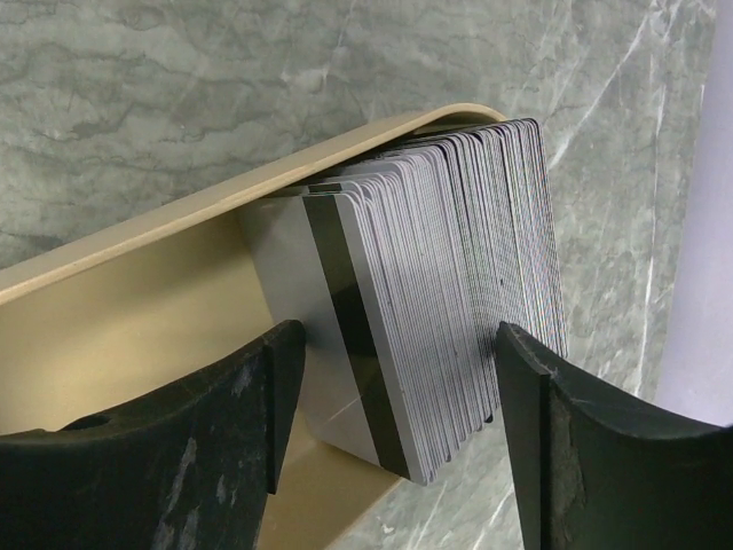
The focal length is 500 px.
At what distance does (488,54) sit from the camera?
0.21 m

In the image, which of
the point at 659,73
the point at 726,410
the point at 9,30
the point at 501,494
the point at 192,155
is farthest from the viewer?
the point at 726,410

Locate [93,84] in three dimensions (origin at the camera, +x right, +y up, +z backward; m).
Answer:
(-0.070, 0.049, -0.135)

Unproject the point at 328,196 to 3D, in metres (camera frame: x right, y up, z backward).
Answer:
(-0.009, 0.019, -0.119)

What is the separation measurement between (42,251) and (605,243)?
0.27 metres

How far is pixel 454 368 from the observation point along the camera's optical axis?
0.460 feet

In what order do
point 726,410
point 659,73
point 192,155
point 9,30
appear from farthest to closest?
1. point 726,410
2. point 659,73
3. point 192,155
4. point 9,30

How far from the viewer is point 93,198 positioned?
0.14m

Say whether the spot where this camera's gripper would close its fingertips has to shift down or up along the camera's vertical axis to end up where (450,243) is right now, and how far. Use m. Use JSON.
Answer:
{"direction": "up", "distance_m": 0.026}

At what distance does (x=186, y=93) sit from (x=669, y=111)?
0.30m

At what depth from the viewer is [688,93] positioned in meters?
0.31

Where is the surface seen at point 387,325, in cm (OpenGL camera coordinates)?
(0.6, -1.3, -12.6)

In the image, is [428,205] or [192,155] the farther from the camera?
[192,155]

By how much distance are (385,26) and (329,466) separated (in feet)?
0.51

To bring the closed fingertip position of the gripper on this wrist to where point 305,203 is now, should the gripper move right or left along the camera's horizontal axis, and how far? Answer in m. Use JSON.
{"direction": "left", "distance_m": 0.025}

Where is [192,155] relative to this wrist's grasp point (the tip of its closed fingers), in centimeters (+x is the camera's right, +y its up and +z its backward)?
(-6.0, 5.3, -0.2)

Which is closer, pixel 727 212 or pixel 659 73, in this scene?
pixel 659 73

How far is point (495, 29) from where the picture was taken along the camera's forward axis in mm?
209

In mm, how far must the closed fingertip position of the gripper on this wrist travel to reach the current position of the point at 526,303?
42

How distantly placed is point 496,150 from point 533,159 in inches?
0.66

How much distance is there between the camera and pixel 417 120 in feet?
0.45

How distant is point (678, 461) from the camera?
0.04 meters

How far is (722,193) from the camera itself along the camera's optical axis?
1.186 feet

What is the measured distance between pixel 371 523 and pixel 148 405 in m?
0.15

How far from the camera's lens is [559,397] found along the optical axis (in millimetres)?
84

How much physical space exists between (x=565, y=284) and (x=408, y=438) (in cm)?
16.5

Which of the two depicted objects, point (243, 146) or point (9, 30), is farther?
point (243, 146)
